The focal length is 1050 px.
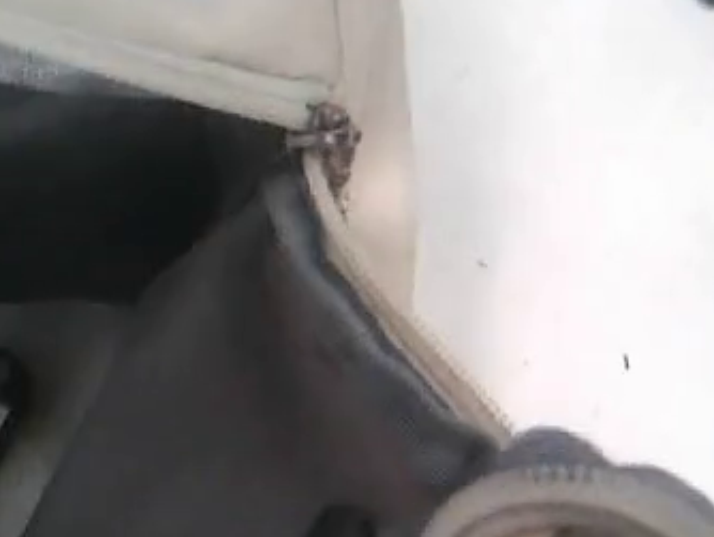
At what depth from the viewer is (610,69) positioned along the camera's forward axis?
436 millimetres

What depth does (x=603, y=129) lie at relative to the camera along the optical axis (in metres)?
0.42

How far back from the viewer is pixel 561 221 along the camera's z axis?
1.327ft

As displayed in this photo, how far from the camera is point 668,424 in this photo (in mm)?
386

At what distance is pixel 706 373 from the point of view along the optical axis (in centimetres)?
39.7

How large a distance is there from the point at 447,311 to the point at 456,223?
0.113 feet

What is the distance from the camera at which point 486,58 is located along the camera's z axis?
0.42m

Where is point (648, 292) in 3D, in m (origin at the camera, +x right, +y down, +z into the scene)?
(0.114, 0.009, 0.403)

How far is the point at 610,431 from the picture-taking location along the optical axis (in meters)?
0.38

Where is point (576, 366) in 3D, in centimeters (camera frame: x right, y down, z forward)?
(8.1, 3.7, 38.5)

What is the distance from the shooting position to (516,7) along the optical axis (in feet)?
1.43

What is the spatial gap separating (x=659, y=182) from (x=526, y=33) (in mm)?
82

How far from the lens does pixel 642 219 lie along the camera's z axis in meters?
0.41

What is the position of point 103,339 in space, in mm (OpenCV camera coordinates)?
(-76, 21, 322)
